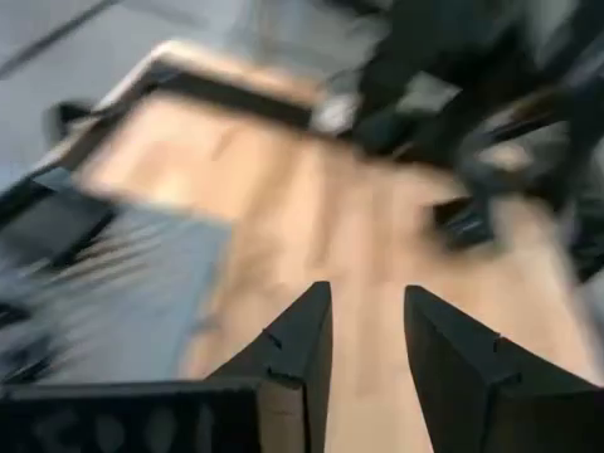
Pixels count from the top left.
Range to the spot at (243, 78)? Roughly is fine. 0.77 m
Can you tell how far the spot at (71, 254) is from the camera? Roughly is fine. 0.27 m
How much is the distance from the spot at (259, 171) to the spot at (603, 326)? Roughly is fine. 1.72 m
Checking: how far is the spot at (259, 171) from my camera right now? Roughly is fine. 0.62 m
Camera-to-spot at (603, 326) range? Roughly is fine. 1.60 m
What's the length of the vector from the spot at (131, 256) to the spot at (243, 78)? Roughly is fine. 0.56 m
